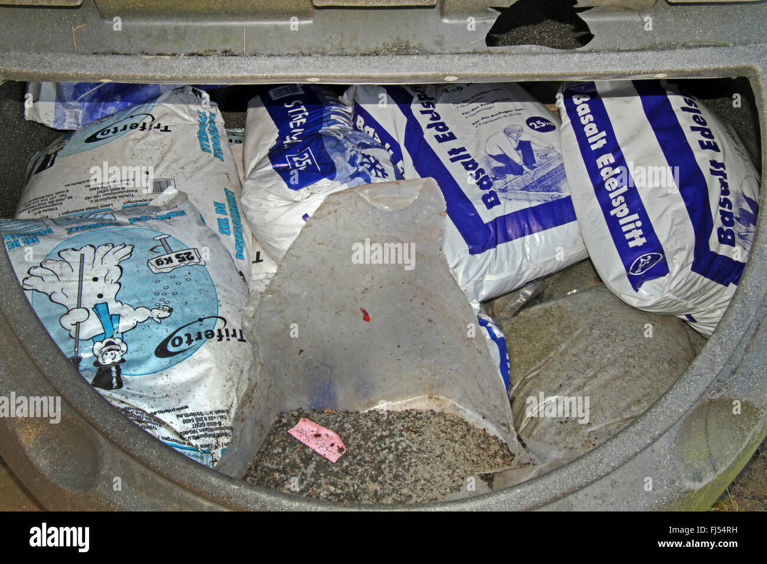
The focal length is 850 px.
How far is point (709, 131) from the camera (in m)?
1.380
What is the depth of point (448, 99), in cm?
153.2
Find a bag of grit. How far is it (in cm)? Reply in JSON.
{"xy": [659, 196], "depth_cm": 132.9}
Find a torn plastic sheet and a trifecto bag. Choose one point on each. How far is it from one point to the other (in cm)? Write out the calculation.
Torn plastic sheet: at (378, 348), depth ≈ 133.6 cm
Trifecto bag: at (145, 166), depth ≈ 143.4 cm
Offset in the image plane ≈ 49.7 cm
Depth offset = 143.4 − 133.6 = 9.8 cm
Distance = √(offset in the image plane² + depth offset²) = √(49.7² + 9.8²) = 50.7 cm
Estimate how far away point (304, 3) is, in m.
0.891
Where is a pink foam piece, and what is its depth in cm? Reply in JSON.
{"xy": [319, 439], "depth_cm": 131.2}
